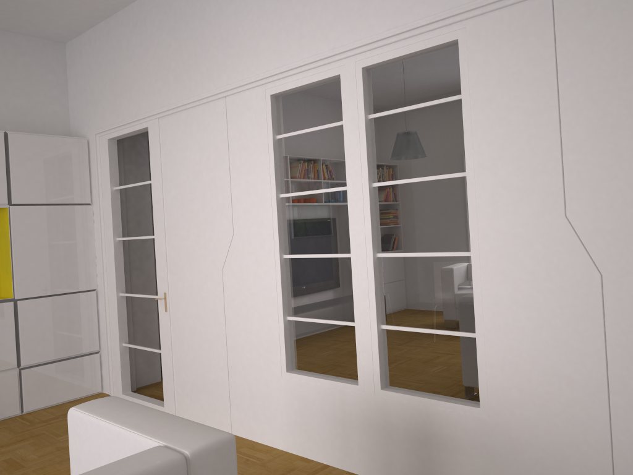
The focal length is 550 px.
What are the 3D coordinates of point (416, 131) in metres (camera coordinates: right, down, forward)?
(0.54, -0.51, 2.96)

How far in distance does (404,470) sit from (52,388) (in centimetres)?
347

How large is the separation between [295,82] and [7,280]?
327 centimetres

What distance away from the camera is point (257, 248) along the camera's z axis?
3.77 m

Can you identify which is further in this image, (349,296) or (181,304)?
(181,304)

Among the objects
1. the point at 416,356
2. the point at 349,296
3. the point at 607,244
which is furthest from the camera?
the point at 349,296

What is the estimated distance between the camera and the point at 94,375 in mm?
5261

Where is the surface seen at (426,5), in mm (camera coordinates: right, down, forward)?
(568, -1143, 2839)

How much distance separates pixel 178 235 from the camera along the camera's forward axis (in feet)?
14.4

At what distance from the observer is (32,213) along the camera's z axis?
4910 mm

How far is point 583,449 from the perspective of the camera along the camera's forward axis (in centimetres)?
241

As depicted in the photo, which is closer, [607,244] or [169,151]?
[607,244]

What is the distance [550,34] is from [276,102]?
1797 mm

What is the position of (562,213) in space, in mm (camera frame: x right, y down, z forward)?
(1090, -57, 2426)

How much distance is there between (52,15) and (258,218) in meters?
2.90

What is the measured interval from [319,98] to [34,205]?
10.0 ft

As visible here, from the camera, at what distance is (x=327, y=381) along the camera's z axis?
3.39 metres

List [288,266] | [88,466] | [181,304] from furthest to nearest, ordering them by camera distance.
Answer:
[181,304] → [288,266] → [88,466]

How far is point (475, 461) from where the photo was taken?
9.02 feet

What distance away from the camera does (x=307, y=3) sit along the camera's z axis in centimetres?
338

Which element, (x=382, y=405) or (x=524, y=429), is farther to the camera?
(x=382, y=405)

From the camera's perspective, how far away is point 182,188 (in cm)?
433

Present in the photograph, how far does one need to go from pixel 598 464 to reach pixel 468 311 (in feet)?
2.81
